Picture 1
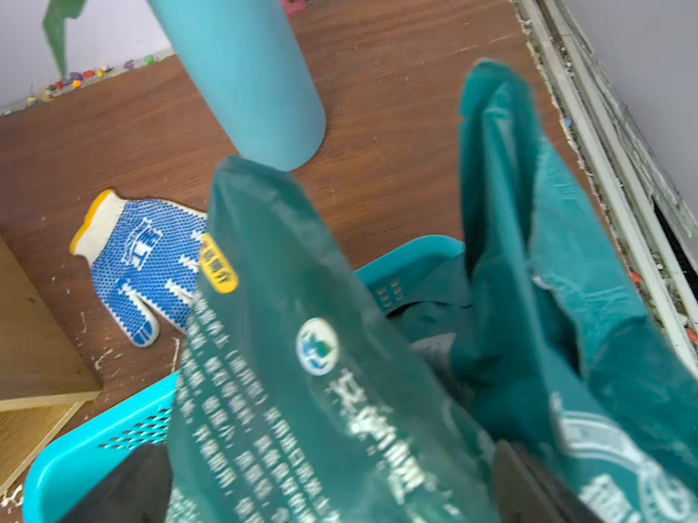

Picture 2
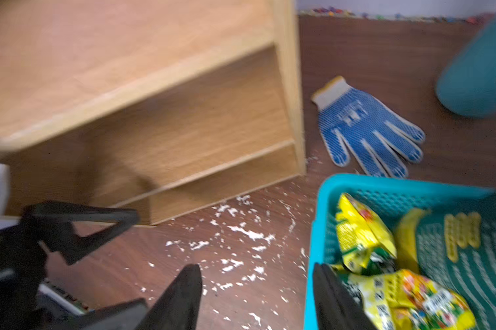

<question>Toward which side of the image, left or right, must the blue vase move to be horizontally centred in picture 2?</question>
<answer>left</answer>
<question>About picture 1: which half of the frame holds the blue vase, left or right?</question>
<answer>left</answer>
